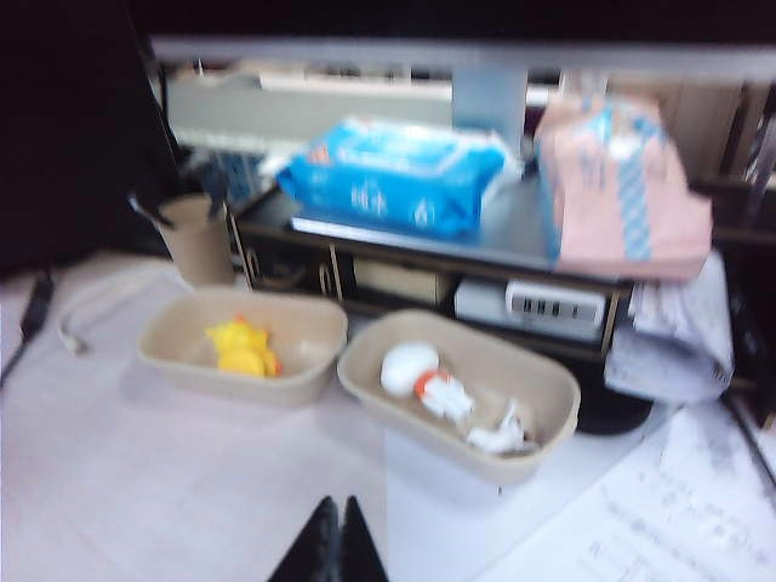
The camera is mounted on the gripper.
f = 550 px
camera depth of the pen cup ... 22.7 inches
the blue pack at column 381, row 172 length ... 7.2 inches
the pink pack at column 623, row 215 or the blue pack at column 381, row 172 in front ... the pink pack
